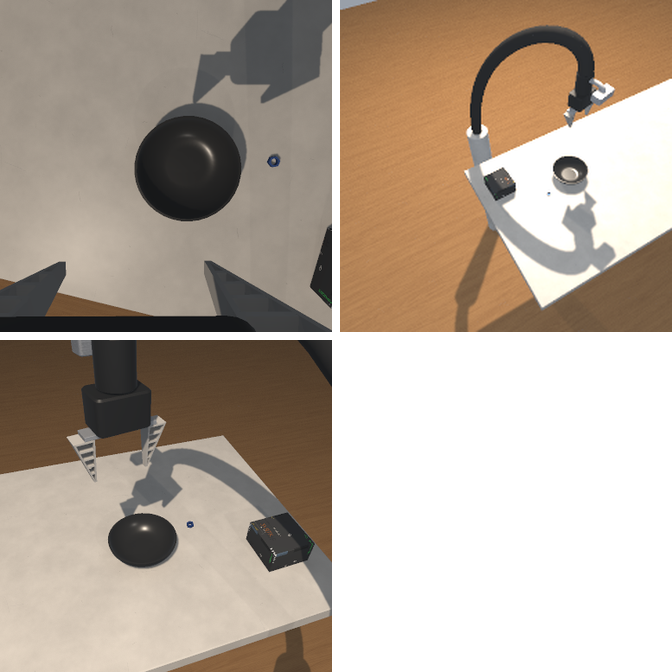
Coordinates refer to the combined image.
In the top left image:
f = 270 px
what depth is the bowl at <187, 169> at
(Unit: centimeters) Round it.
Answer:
Maybe 36 centimetres.
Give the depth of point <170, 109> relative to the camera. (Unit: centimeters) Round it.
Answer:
The depth is 35 centimetres.
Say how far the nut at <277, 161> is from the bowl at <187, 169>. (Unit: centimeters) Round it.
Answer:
Approximately 11 centimetres.
